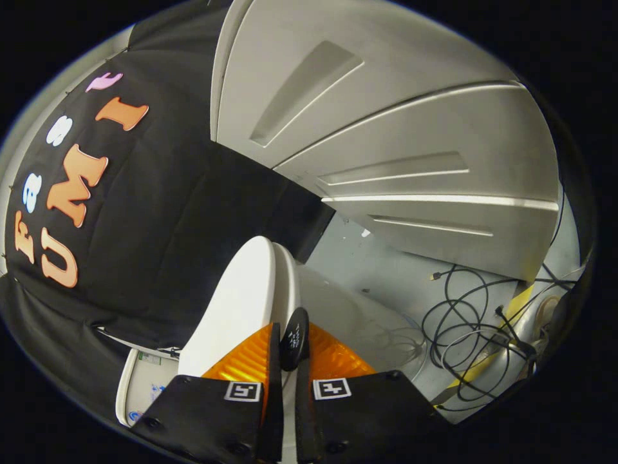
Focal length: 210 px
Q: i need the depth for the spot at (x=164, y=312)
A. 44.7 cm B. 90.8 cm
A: B.
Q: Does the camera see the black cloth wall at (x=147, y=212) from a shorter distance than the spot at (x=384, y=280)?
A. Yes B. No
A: B.
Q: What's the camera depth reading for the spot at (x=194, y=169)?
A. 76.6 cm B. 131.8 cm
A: A.
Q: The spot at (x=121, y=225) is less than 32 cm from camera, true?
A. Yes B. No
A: B.
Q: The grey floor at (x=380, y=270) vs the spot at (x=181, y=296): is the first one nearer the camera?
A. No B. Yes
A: B.
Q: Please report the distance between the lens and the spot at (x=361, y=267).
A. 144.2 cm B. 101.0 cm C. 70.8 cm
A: C.
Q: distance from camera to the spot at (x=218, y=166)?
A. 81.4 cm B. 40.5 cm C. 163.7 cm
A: A.
